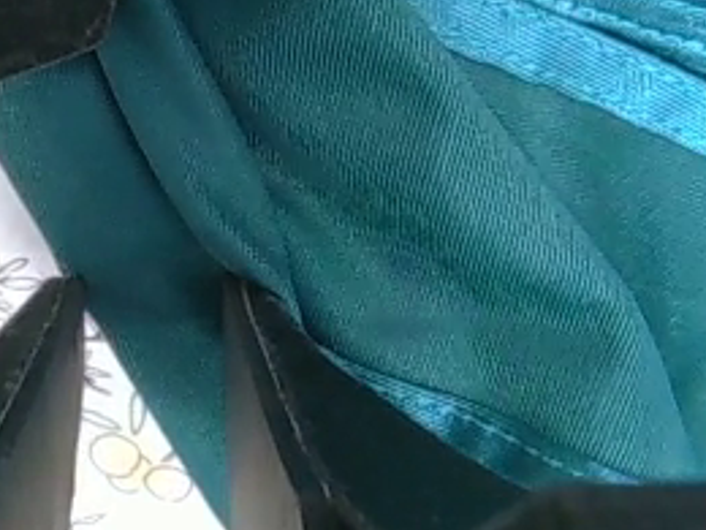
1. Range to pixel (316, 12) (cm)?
12.0
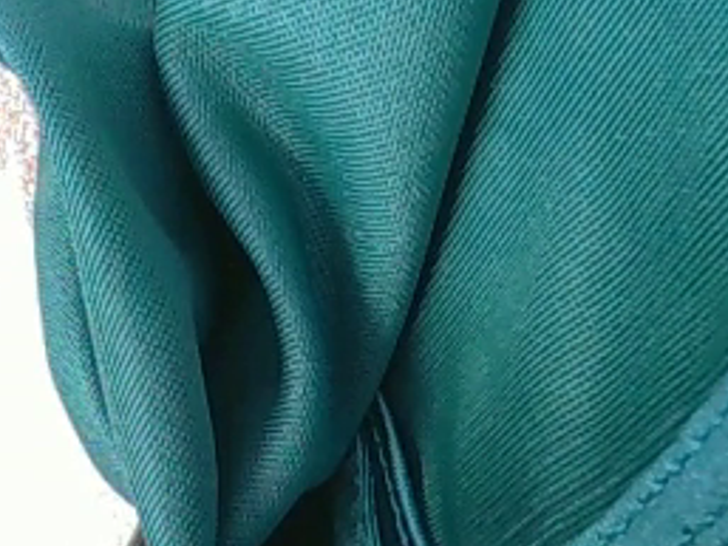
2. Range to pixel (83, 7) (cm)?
10.7
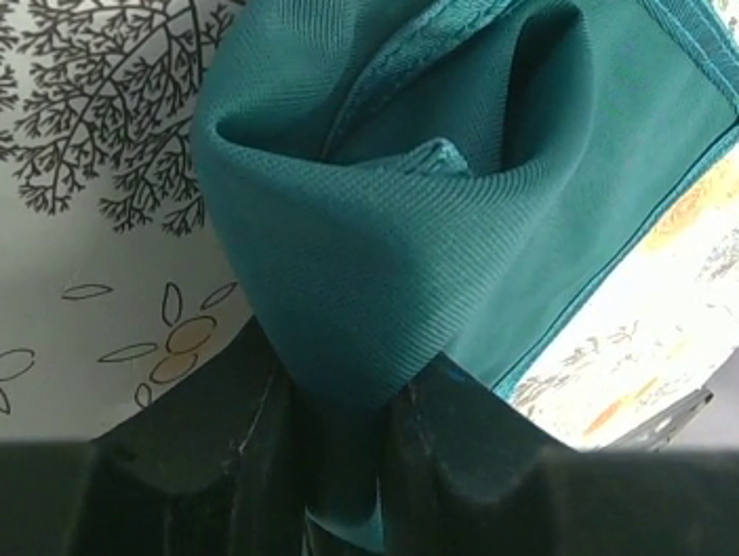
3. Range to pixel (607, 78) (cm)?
16.6
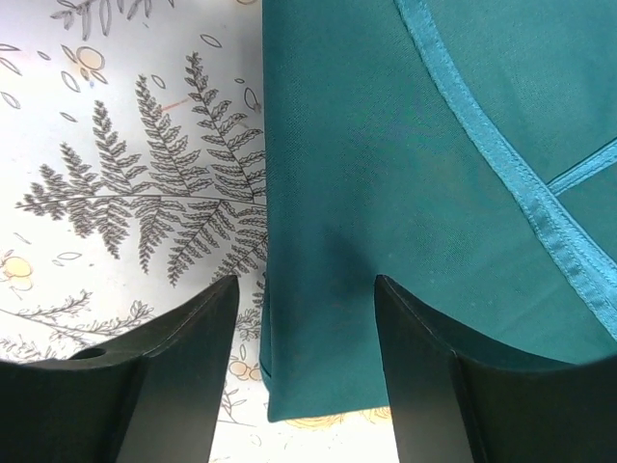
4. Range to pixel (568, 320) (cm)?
18.7
